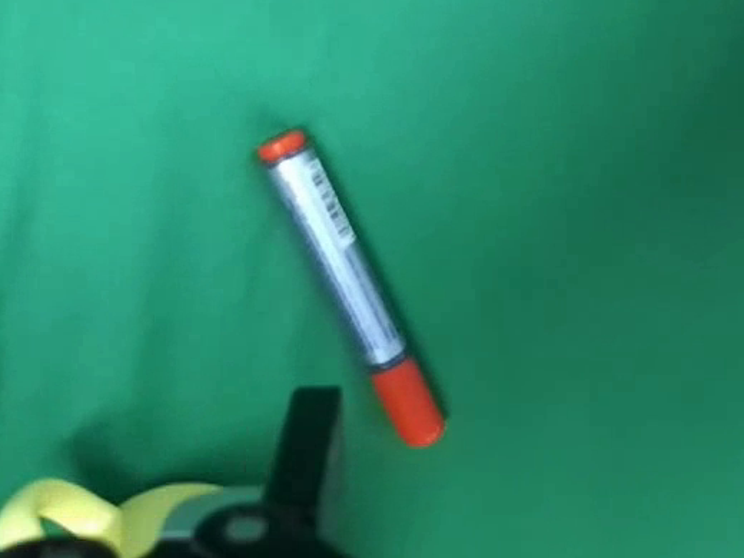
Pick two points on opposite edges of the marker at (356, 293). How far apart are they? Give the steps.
True size ≈ 12.8 cm
Edges: (278, 136), (431, 443)
Apparent size = √((431 − 278)² + (443 − 136)²) = 343 px
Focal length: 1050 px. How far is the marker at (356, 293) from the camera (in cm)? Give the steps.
Depth = focal length × true size / apparent size = 1050 × 12.8 / 343 = 39.2 cm
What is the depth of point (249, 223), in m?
0.38
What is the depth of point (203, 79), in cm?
36.1
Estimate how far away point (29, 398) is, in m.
0.38
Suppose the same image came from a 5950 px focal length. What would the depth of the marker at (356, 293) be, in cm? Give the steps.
Depth = focal length × true size / apparent size = 5950 × 12.8 / 343 = 222.0 cm
